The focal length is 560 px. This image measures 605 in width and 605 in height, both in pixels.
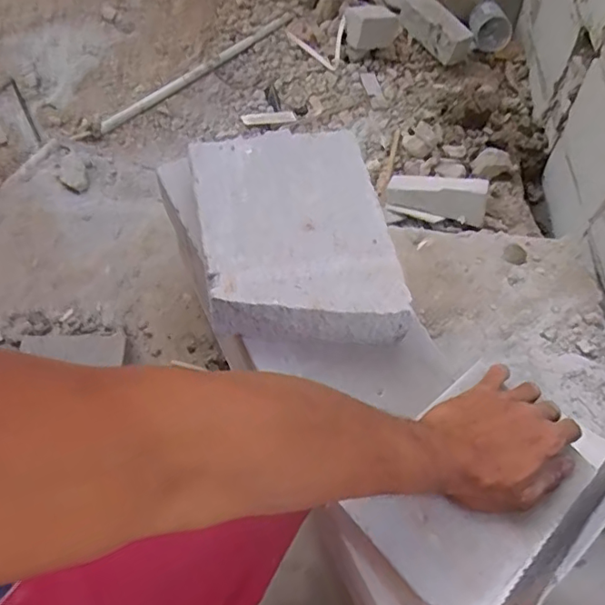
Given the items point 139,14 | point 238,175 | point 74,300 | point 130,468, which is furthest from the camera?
point 139,14

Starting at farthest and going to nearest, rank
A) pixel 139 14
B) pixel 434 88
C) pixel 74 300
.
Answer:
pixel 434 88
pixel 139 14
pixel 74 300

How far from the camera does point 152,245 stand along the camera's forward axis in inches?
36.60

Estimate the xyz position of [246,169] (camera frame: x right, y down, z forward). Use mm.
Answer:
(-63, -149, 628)

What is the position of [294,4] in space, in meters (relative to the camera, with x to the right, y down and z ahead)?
(-0.019, -0.728, 1.369)

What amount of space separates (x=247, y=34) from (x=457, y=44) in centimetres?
49.1

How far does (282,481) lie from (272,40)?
1238 millimetres

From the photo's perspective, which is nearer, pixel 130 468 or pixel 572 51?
pixel 130 468

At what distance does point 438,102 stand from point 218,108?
50.6 centimetres

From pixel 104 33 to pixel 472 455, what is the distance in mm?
1118

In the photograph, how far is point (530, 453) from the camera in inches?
17.55

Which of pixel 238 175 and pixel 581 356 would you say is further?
pixel 581 356

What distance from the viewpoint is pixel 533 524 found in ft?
1.529

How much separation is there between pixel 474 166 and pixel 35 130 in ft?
2.919

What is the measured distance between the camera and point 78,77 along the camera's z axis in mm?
1115

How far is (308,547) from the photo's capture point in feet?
2.310

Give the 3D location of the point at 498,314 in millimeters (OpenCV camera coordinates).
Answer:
(332, 21, 952)

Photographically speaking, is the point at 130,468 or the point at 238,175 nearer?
the point at 130,468

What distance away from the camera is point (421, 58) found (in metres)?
1.386

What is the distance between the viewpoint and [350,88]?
1.316 m

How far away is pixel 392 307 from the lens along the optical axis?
0.555 metres

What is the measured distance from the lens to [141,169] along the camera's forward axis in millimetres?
1056

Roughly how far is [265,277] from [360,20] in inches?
39.40
